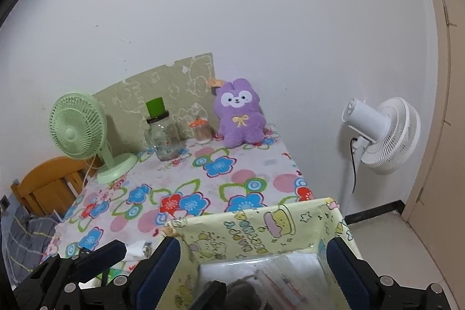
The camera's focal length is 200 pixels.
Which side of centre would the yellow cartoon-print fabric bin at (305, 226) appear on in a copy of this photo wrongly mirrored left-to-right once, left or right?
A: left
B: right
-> A
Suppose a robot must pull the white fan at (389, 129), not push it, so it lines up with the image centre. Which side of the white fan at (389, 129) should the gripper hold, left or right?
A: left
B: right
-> A
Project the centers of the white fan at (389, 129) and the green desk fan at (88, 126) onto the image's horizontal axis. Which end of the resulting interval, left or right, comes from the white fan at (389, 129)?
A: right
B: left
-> A
